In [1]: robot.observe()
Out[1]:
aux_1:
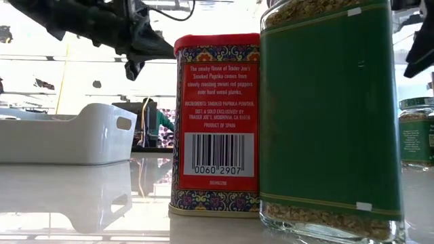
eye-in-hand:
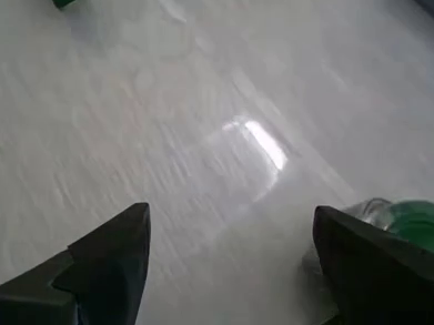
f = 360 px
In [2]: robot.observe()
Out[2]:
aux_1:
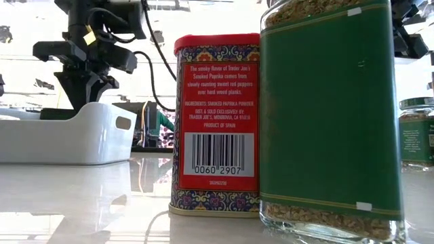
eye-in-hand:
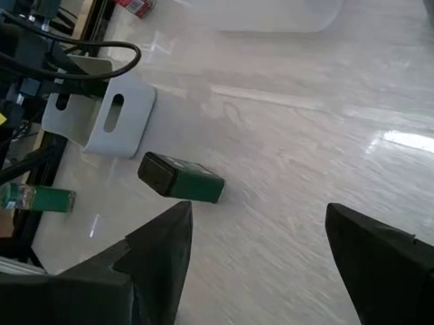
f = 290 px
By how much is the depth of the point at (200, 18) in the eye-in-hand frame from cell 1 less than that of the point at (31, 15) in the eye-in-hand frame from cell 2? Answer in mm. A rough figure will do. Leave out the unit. 92
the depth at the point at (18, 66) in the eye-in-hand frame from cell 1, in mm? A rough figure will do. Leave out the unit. 285
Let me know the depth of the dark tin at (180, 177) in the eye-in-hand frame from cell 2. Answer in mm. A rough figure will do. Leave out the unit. 291
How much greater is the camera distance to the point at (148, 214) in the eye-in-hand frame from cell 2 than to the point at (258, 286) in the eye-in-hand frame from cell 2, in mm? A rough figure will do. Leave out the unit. 135
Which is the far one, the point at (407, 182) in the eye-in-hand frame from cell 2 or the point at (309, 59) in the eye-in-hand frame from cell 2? point at (309, 59) in the eye-in-hand frame from cell 2
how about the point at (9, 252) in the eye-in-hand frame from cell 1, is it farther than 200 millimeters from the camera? Yes.
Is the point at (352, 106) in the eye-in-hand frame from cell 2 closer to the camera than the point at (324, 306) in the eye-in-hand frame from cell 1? No.
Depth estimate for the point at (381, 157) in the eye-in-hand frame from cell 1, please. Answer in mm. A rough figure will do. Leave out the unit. 254
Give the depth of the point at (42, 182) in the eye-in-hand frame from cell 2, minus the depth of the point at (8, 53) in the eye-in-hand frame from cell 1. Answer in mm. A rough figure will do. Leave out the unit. 379
